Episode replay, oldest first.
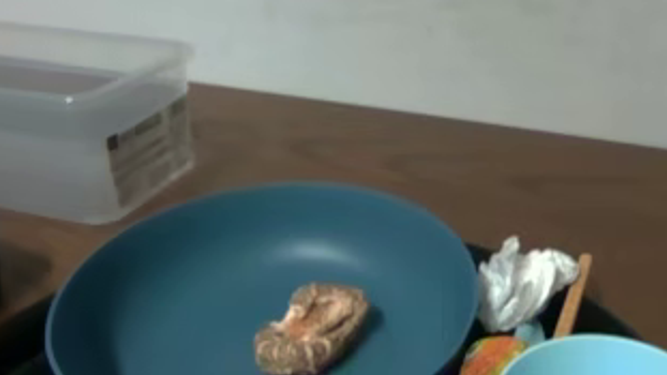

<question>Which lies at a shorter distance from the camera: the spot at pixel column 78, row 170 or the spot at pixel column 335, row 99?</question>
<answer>the spot at pixel column 78, row 170</answer>
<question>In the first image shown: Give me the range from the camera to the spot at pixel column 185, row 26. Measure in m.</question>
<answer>0.748 meters</answer>
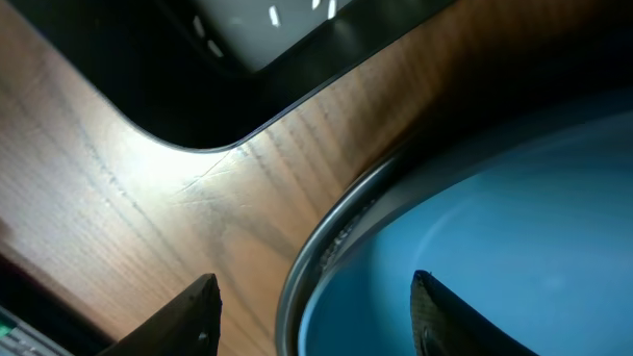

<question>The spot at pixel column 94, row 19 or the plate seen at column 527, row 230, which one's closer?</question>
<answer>the spot at pixel column 94, row 19</answer>
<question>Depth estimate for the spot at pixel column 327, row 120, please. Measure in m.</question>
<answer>0.128 meters</answer>
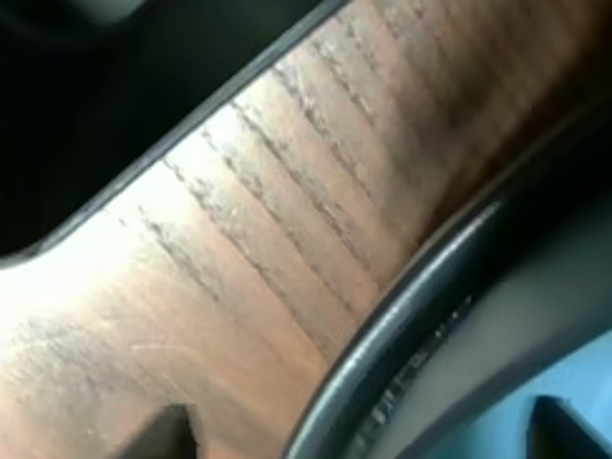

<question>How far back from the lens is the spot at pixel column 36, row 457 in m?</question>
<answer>0.182 meters</answer>
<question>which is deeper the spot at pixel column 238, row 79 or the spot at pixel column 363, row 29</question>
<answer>the spot at pixel column 363, row 29</answer>
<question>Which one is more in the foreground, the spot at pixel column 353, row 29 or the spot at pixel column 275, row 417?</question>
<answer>the spot at pixel column 353, row 29</answer>
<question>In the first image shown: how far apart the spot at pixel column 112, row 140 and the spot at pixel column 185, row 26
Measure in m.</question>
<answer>0.302 meters</answer>
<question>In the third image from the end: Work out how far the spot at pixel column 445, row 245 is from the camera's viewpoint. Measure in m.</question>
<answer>0.367 meters</answer>
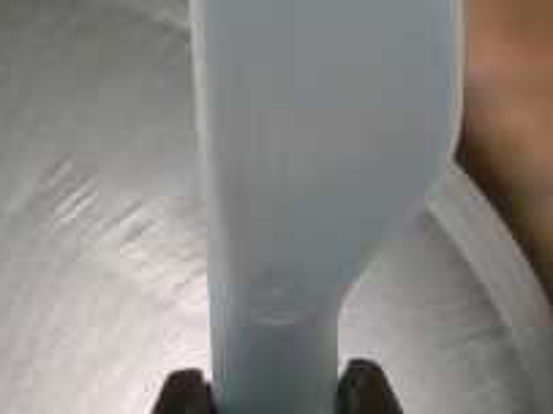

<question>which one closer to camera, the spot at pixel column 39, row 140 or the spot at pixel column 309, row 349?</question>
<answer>the spot at pixel column 309, row 349</answer>
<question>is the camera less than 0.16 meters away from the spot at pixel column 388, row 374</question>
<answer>no</answer>
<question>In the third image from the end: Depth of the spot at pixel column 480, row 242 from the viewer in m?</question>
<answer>0.134 meters</answer>
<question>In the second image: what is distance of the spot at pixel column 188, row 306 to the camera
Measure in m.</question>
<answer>0.076 meters</answer>
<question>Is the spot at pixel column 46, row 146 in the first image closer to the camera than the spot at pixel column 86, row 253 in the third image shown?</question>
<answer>no</answer>
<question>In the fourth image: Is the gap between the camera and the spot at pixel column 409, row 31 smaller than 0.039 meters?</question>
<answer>no</answer>
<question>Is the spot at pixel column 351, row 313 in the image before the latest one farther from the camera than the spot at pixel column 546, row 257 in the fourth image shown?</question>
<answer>no</answer>
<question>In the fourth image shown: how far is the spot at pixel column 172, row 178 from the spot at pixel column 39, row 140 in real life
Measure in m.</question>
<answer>0.041 meters</answer>
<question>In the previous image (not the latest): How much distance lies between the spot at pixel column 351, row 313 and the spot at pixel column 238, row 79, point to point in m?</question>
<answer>0.078 meters</answer>
